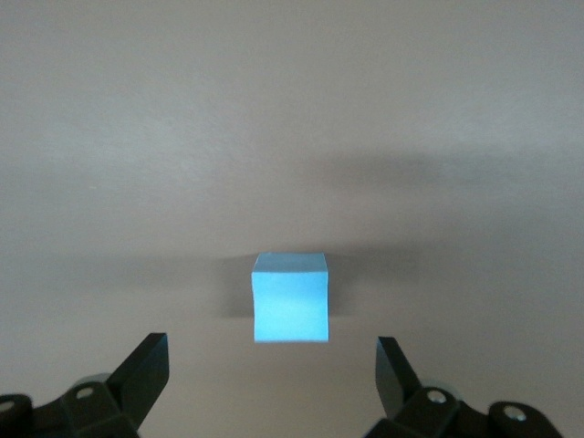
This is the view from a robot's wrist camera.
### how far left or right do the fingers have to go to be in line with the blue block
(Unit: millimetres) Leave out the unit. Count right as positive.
6

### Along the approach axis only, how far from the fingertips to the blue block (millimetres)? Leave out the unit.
117

